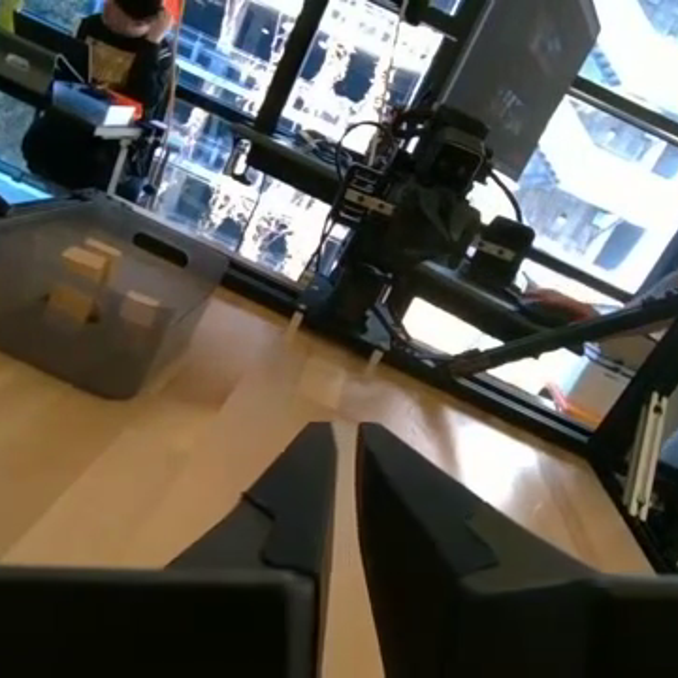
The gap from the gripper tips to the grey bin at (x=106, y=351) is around 36.1 centimeters.
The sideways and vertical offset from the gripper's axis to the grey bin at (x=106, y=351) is 14.4 centimeters to the left and 10.0 centimeters down.
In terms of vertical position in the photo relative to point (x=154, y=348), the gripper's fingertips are further down.
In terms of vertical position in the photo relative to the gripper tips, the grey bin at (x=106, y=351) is further up.
